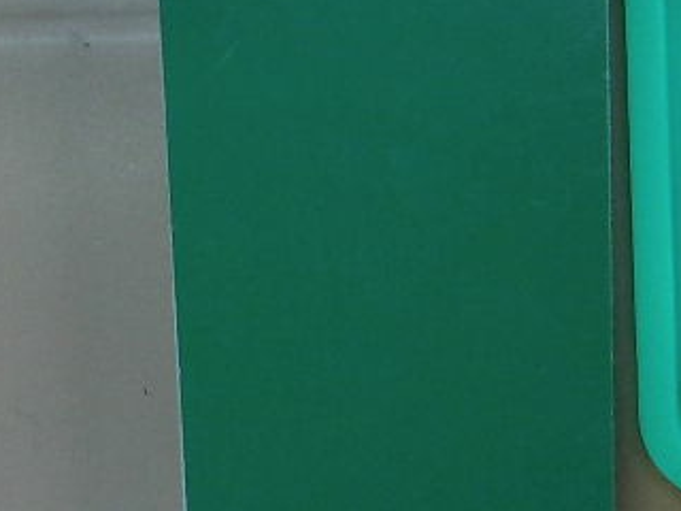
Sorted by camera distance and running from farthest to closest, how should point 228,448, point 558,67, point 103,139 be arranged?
point 103,139 → point 228,448 → point 558,67

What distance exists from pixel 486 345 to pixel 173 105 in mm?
133

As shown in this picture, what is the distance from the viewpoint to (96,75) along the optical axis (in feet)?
1.303

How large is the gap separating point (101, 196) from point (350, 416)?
0.473 feet

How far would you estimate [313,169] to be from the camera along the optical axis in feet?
1.077

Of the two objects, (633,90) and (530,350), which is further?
(633,90)

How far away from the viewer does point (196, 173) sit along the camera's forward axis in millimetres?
329

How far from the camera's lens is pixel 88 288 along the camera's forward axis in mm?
409

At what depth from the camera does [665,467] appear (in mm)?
382

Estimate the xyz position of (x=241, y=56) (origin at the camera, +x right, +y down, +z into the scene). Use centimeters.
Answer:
(-3.3, -6.6, 32.3)

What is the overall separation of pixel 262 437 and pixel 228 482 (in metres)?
0.020

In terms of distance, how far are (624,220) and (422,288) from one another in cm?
10.6

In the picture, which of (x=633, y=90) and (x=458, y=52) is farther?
(x=633, y=90)

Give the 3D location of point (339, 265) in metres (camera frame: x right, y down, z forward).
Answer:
(0.000, 0.003, 0.333)

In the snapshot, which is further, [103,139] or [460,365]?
[103,139]

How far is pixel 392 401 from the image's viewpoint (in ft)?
1.111

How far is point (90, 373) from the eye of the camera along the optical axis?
16.31 inches

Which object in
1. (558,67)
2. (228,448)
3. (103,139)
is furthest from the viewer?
(103,139)

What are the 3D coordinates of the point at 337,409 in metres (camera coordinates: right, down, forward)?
(-0.001, 0.053, 0.340)

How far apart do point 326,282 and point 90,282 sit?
0.125 m

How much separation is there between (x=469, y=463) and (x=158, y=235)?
0.156 metres

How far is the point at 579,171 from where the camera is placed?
326 millimetres

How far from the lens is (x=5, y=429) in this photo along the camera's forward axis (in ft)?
1.376
